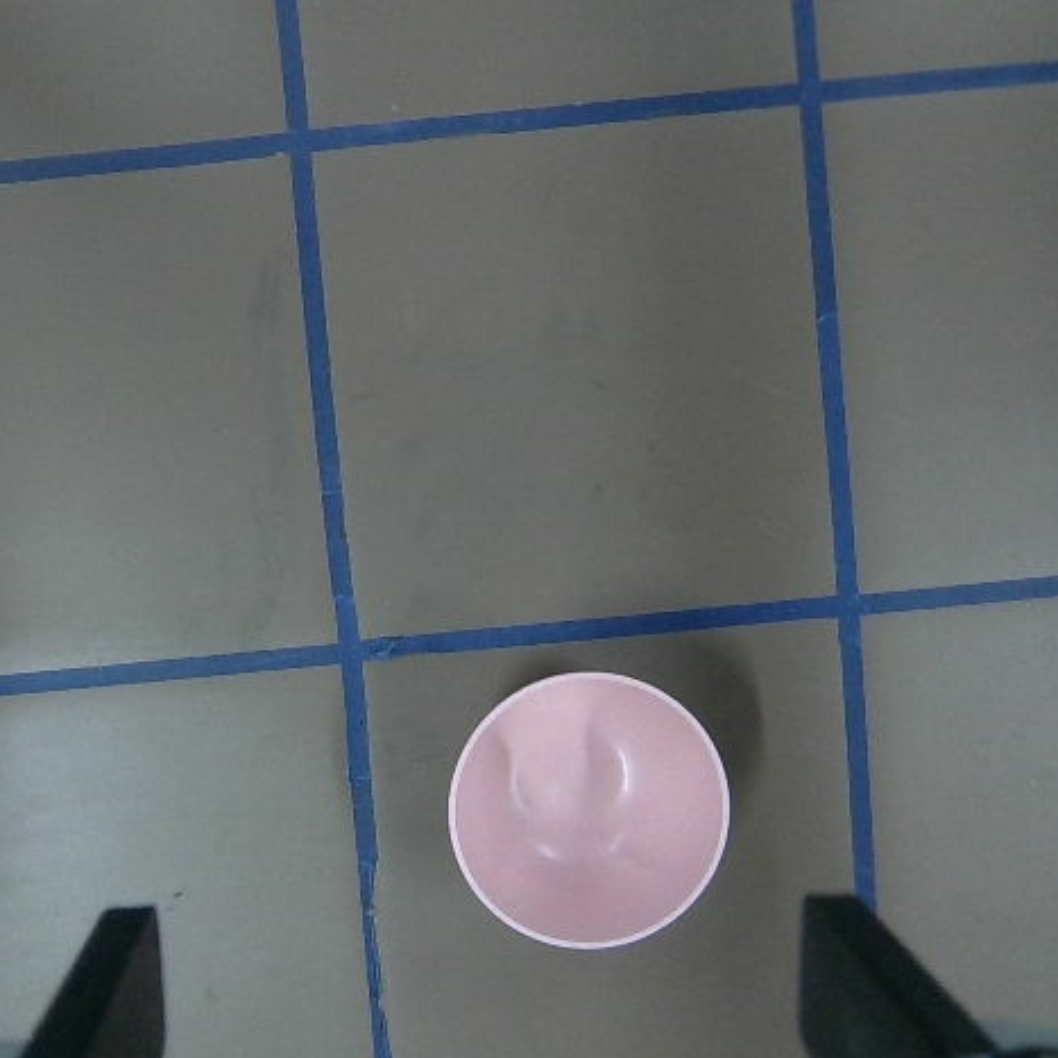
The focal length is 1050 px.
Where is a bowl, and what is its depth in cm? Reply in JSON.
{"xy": [590, 787], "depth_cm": 49.4}
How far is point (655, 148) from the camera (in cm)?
47.9
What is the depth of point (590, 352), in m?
0.49
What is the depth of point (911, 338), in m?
0.48
